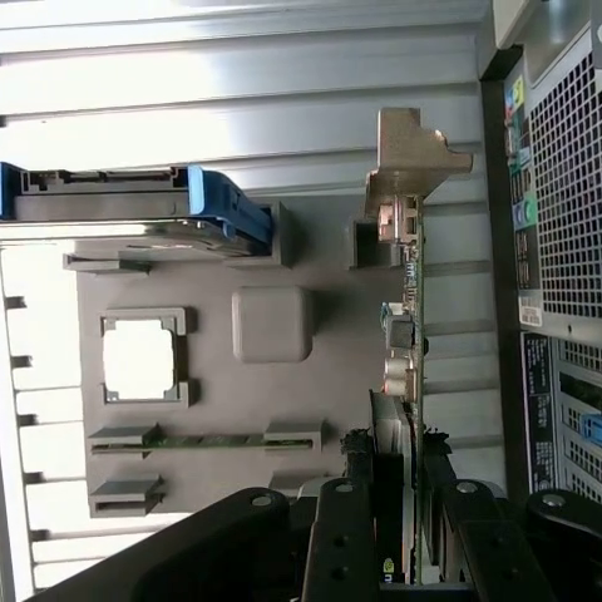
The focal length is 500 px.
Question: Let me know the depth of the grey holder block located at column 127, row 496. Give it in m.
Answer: 0.303

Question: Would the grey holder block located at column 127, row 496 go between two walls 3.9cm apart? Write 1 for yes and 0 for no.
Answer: 1

